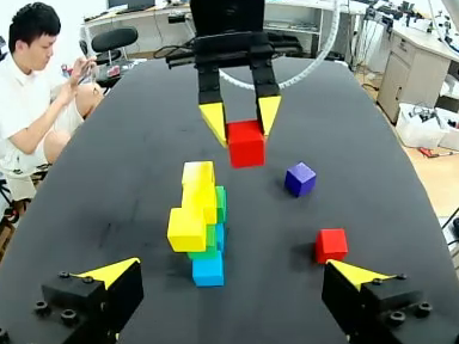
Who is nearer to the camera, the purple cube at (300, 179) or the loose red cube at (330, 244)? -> the loose red cube
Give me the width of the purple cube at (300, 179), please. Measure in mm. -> 44 millimeters
